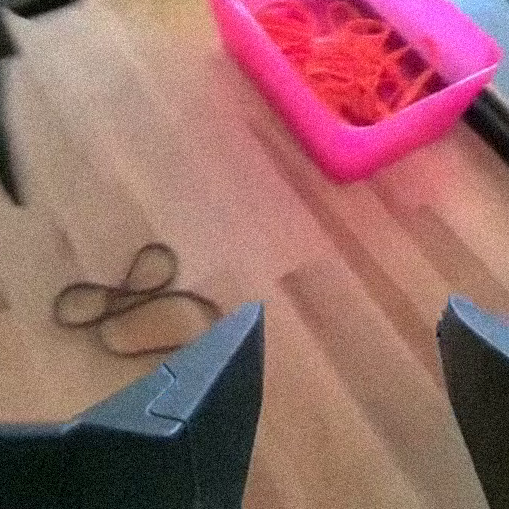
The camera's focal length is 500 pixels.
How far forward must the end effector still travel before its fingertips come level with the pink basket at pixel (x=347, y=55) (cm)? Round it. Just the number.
27

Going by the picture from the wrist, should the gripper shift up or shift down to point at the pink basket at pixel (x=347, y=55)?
up

